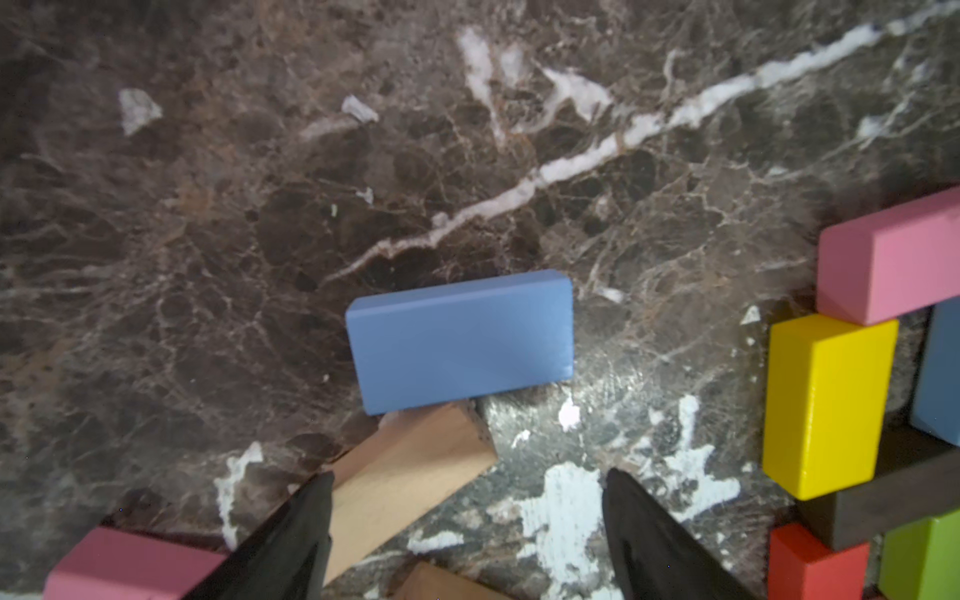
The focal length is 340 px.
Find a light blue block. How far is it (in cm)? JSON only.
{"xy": [471, 338], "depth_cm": 9.1}
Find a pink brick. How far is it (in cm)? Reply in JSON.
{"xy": [865, 267], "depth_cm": 10.2}
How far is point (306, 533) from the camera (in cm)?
7.5
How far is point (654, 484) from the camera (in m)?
0.131
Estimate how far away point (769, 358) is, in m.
0.121
